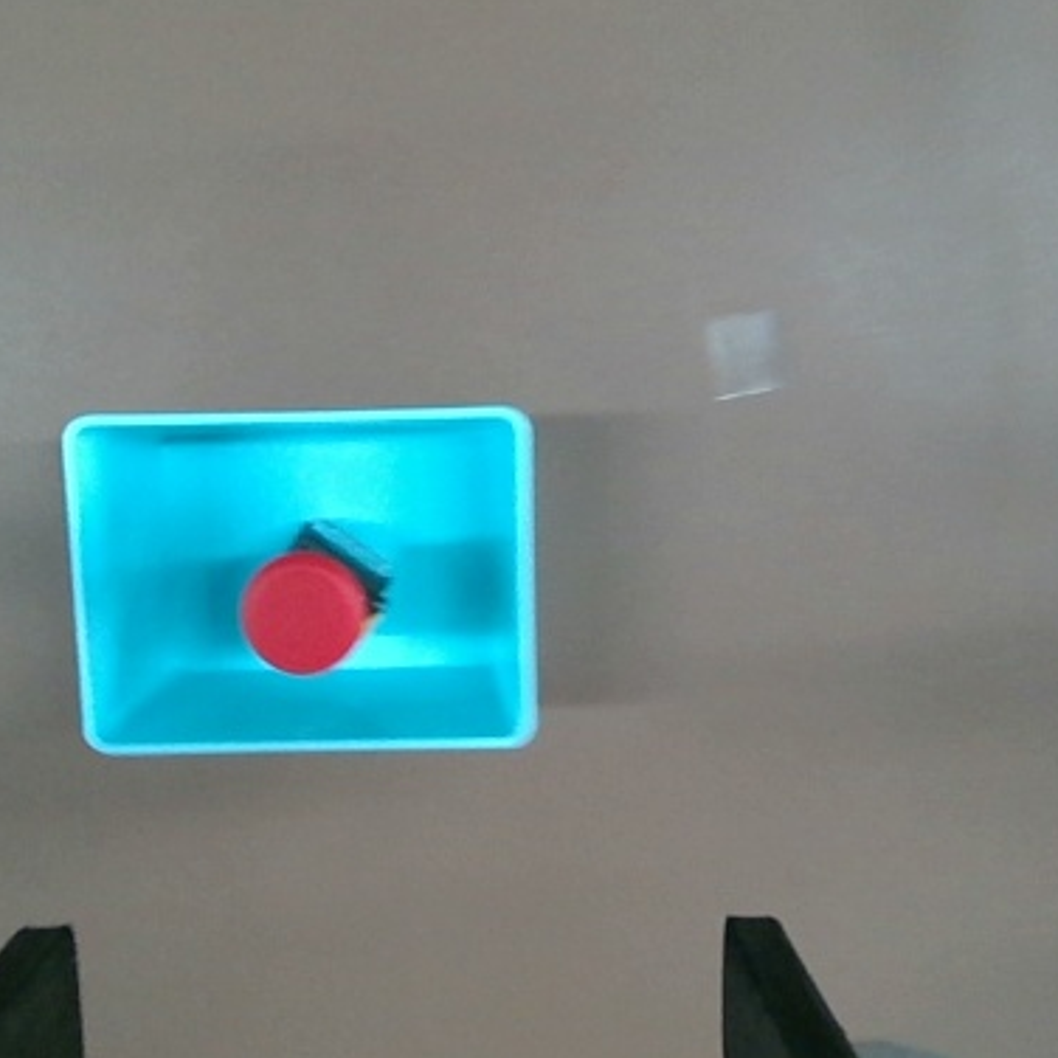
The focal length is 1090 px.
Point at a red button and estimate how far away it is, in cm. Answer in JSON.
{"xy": [305, 614], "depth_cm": 33.3}
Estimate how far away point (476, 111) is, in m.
0.388
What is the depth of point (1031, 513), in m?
0.407
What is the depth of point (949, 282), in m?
0.396
